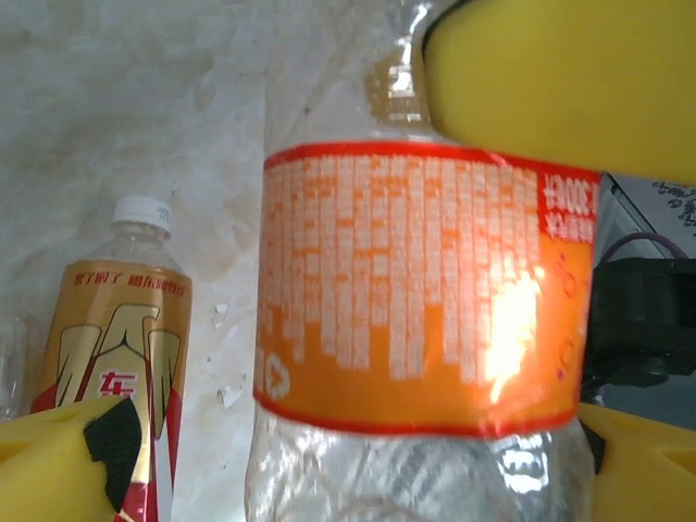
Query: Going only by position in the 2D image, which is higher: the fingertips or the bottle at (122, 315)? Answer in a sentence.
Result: In the 2D image, the bottle at (122, 315) appears higher than the fingertips.
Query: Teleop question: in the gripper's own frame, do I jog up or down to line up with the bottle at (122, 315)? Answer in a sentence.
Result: For pointing at the bottle at (122, 315), the required vertical shift in the end effector's frame is down.
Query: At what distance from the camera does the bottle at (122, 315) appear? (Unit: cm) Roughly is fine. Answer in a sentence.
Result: The bottle at (122, 315) is at a depth of 20 centimeters.
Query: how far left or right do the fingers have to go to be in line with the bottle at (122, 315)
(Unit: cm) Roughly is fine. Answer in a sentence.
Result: Laterally, the bottle at (122, 315) lies away from the gripper tips by 10 centimeters left.
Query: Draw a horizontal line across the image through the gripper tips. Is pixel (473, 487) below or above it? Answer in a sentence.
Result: Pixel (473, 487) appears below the gripper tips in the image.
